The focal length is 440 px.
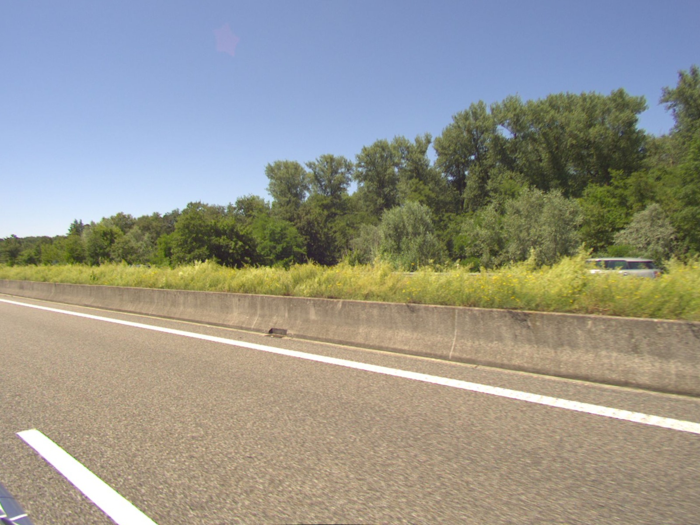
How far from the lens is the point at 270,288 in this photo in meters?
11.0

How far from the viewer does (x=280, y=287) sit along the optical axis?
1013 centimetres

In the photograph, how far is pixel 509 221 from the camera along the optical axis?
3926 cm

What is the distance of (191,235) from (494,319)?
55.8 meters

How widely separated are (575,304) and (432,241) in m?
28.2

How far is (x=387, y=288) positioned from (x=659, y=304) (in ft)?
13.9

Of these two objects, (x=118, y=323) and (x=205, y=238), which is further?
(x=205, y=238)

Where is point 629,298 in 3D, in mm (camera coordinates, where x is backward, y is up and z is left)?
(-5900, -453, -3652)

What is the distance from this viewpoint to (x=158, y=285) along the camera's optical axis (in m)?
13.6

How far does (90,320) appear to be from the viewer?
12.0m

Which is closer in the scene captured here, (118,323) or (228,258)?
(118,323)

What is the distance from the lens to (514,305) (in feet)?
21.9

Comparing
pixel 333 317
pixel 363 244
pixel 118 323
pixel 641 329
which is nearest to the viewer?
pixel 641 329

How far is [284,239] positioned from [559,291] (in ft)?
224

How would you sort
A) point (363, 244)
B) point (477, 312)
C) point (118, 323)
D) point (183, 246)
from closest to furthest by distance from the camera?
1. point (477, 312)
2. point (118, 323)
3. point (183, 246)
4. point (363, 244)

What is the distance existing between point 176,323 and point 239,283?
2.27 metres

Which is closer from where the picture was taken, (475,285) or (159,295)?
(475,285)

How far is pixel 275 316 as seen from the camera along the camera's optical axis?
9.65 meters

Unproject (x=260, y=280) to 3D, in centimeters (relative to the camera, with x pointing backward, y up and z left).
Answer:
(-1074, -43, 222)

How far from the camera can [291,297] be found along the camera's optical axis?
31.2 ft

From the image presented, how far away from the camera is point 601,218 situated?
169ft

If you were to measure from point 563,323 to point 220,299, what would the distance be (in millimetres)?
8005

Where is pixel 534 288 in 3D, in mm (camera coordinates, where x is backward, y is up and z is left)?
(-6797, -379, -2802)
